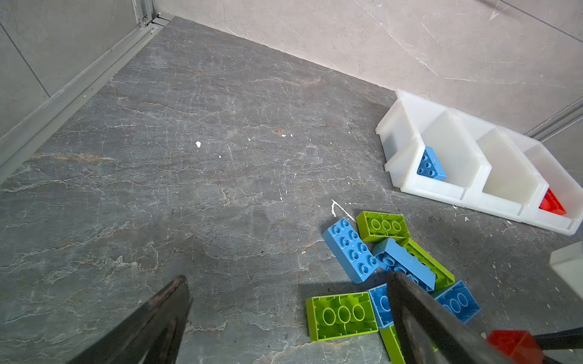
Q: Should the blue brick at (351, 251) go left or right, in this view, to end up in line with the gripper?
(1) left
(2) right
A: 1
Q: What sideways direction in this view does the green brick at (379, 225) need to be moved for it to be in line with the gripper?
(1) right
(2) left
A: 2
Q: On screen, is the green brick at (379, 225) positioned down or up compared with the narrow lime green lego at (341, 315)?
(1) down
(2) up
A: 2
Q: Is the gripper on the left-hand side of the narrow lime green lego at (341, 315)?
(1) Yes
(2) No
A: 1
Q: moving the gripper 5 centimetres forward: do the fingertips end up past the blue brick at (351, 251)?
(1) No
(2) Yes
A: 1
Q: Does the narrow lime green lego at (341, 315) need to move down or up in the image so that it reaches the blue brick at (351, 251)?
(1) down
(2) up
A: 2
